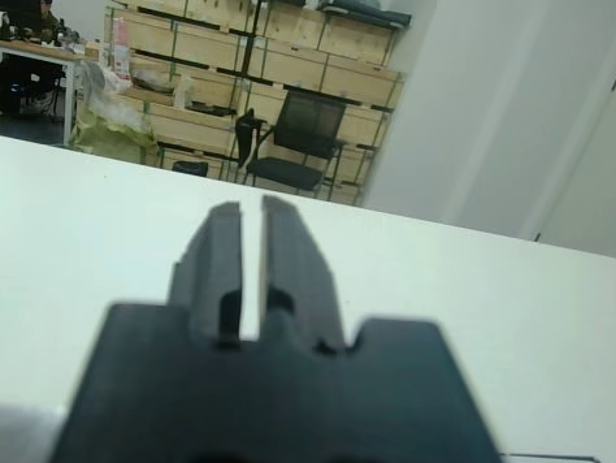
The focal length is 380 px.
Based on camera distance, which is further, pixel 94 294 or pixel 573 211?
pixel 573 211

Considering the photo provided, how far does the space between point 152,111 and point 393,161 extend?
1741 millimetres

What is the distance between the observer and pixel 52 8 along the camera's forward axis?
3.290 metres

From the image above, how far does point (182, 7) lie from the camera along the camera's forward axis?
9.172 feet

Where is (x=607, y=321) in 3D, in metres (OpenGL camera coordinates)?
(0.377, -0.115, -0.536)

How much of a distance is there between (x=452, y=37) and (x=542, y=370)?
2.500 metres

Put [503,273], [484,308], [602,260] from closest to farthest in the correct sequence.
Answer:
1. [484,308]
2. [503,273]
3. [602,260]

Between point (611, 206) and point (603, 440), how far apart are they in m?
2.359

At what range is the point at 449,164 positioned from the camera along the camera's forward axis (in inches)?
105.18

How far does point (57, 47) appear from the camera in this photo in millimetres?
3110

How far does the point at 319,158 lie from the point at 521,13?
1.396 m

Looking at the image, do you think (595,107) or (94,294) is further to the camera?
(595,107)

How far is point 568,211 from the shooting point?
249.2 cm

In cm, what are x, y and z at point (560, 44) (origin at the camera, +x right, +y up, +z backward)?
(142.2, 105.9, -239.9)

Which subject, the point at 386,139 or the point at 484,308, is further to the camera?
the point at 386,139

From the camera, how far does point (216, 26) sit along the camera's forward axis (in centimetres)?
286.1

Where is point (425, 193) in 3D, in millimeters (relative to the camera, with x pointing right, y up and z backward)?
(783, 257, -2742)

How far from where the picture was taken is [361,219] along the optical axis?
67.3cm

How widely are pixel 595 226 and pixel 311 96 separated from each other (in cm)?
175.6

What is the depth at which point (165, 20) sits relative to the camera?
2.805 m

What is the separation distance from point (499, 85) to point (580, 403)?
253.6 cm

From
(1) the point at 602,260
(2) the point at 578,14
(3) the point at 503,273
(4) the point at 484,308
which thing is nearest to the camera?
(4) the point at 484,308

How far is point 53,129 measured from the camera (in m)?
3.238
